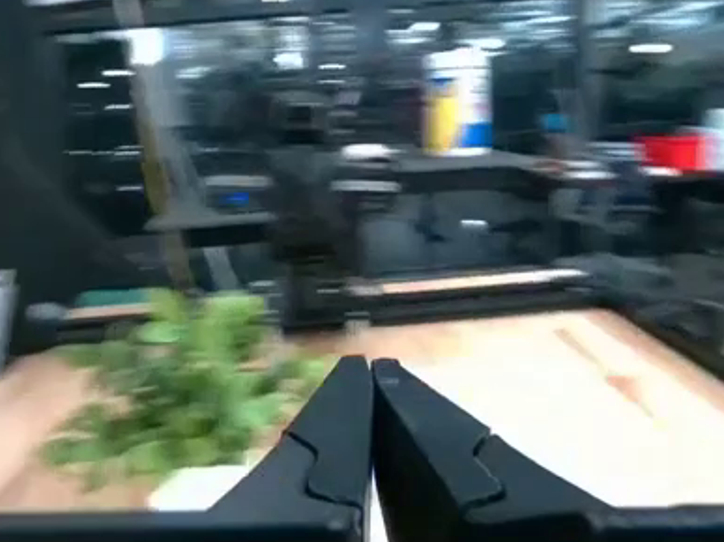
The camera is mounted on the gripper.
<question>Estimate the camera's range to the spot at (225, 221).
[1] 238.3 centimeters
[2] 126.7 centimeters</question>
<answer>2</answer>
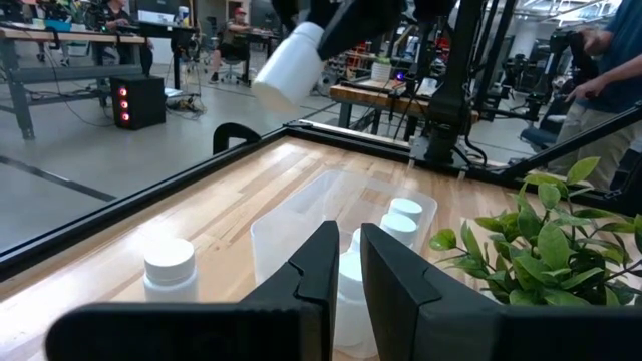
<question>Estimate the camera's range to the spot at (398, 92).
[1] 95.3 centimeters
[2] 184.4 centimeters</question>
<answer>2</answer>
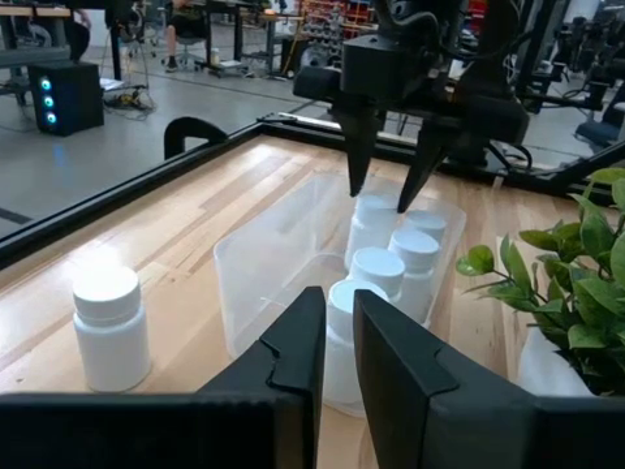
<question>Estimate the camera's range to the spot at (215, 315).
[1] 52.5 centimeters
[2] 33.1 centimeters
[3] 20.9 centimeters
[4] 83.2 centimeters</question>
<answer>2</answer>
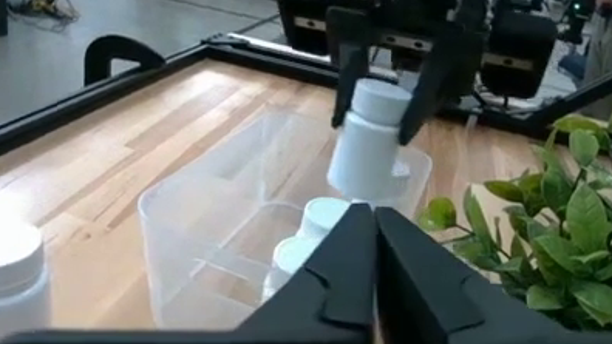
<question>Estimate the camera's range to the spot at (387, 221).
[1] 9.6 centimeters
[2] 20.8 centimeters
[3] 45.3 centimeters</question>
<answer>1</answer>
